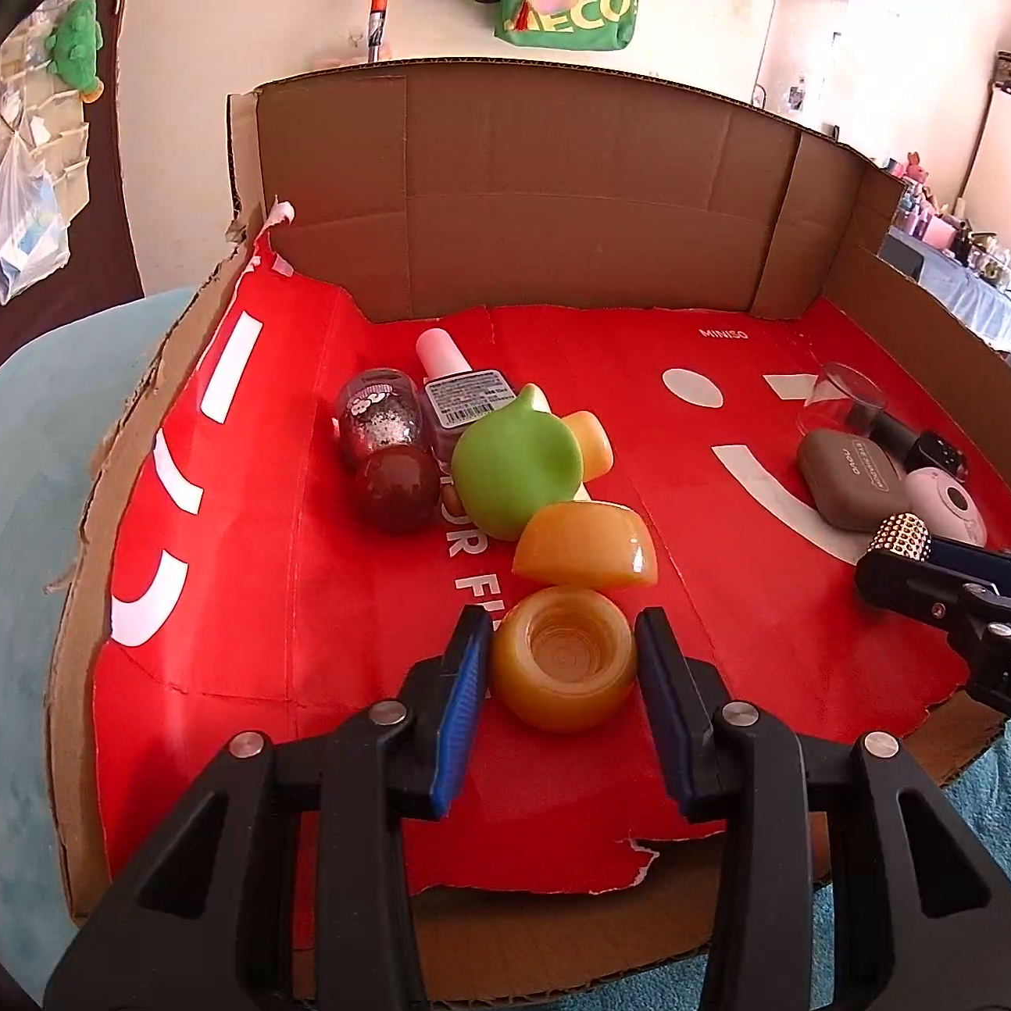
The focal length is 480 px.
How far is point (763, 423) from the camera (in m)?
0.215
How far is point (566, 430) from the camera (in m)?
0.132
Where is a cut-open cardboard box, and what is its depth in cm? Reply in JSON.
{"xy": [441, 184], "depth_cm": 18.5}
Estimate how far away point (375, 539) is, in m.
0.140
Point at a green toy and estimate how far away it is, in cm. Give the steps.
Location: (519, 460)
Endpoints: (463, 504), (568, 427)
Size in pixels = √((568 - 463)² + (504 - 427)²) = 130 px
Actual size ≈ 3.6 cm
Distance = focal length × actual size / size in pixels = 480 × 3.6 / 130 = 13.3 cm
